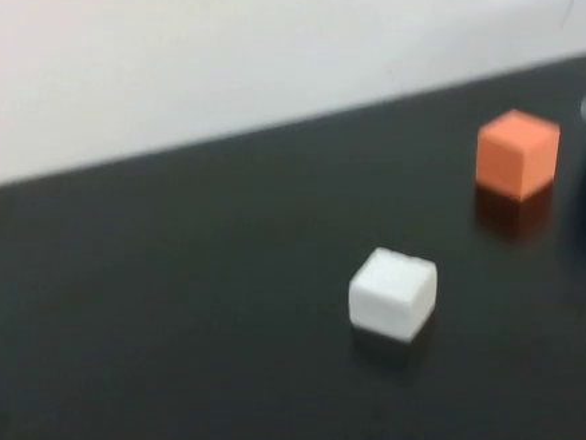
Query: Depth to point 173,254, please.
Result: Approximately 48.4 cm
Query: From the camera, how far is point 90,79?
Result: Approximately 56.2 cm
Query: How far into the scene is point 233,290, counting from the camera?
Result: Approximately 44.9 cm
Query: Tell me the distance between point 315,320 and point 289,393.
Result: Approximately 5.5 cm
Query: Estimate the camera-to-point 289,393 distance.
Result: Approximately 37.8 cm
